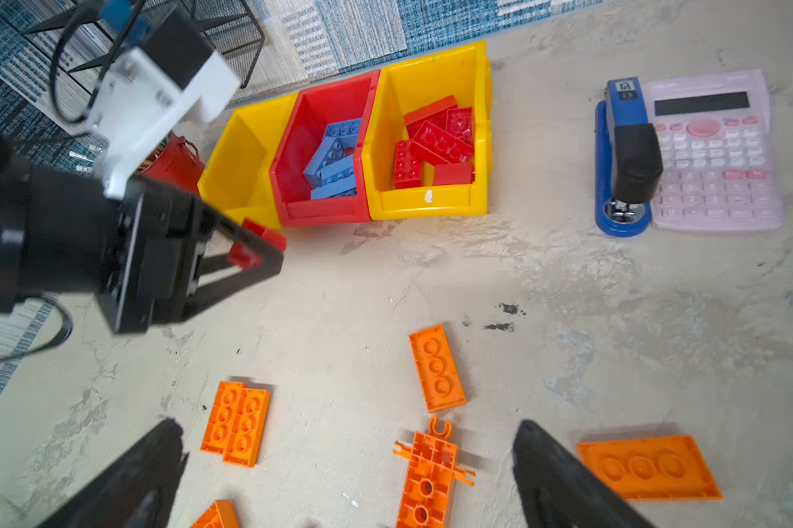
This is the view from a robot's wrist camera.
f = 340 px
(1) Moving the red bin at [319, 210] so it sits at the wide orange plate at [647, 466]: farther from the camera, or closer to the camera?
Options: closer | farther
Solution: closer
(2) Seen from the wrist camera, is moving the wide orange plate at [647, 466] toward the single orange brick at [437, 367] a move to the right or to the left?
Options: left | right
Solution: left
(3) Quick question: the blue-and-black stapler or the pink calculator, which is farther from the gripper's fingertips?
Options: the pink calculator | the blue-and-black stapler
Solution: the pink calculator
(4) Horizontal position check: is the red bin at [319, 210] right or left of the blue-and-black stapler in the image?
Options: right | left
Solution: left
